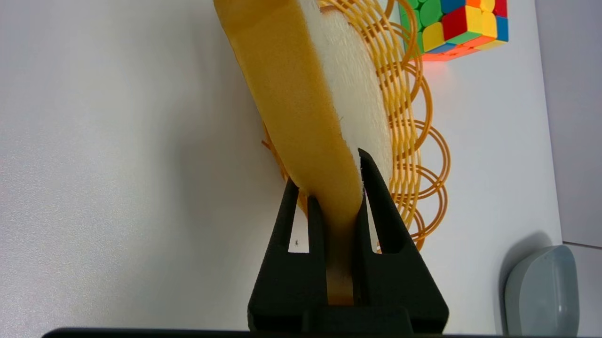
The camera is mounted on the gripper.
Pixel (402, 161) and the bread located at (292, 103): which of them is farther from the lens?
Pixel (402, 161).
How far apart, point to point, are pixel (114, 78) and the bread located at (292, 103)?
117 mm.
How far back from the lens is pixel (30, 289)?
135 mm.
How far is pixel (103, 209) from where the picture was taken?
149 mm.
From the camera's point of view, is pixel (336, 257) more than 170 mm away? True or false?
False.
